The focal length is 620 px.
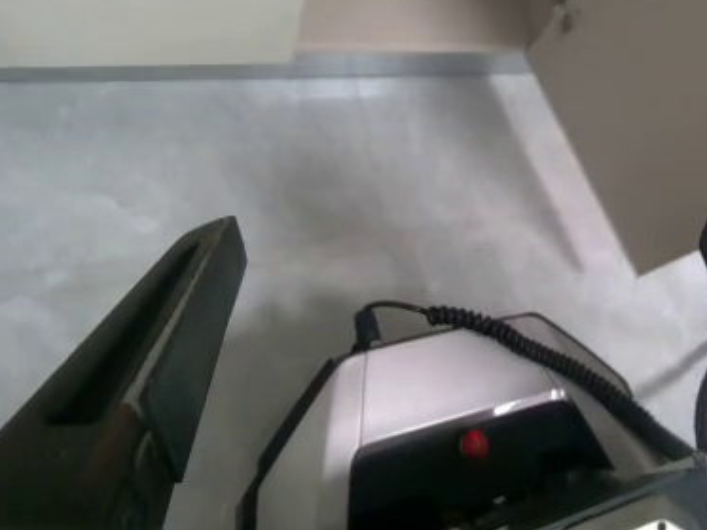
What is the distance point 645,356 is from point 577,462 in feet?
1.39

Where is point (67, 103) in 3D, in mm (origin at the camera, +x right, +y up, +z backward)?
(-369, 213, -858)

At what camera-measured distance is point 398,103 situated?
1.00 meters

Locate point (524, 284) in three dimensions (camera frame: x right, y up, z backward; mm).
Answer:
(270, -31, -953)

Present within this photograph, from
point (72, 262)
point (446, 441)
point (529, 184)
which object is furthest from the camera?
point (529, 184)

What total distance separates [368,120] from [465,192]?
0.19m

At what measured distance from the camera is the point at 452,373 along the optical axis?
2.052ft

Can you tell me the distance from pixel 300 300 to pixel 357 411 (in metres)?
0.29

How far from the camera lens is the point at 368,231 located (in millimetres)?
917

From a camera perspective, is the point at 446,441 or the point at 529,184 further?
the point at 529,184

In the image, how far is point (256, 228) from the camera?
87.2cm

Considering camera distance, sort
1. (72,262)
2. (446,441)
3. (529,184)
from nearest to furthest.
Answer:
(446,441)
(72,262)
(529,184)

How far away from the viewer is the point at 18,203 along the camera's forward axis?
81.1cm

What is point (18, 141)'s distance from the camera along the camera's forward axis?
831 millimetres

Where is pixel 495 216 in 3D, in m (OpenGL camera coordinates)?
(0.230, 0.078, -0.978)

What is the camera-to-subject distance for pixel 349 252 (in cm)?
90.1

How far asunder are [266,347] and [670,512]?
537 mm

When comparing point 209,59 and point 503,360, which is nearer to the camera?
point 503,360

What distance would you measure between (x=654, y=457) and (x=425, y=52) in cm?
61.7

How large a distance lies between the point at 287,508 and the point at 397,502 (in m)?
0.10

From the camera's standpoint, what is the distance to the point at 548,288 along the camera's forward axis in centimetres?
96.0

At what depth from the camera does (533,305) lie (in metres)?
0.94

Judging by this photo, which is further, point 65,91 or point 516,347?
point 65,91
